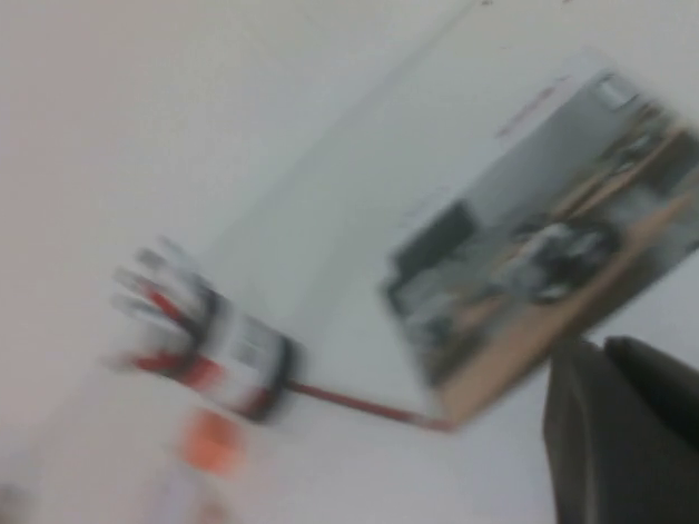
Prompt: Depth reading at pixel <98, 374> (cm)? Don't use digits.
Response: one hundred four centimetres

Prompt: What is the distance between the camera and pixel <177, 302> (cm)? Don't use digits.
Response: fifty-four centimetres

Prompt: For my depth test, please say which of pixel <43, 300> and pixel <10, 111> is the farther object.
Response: pixel <43, 300>

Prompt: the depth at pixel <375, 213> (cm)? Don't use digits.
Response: sixty-two centimetres

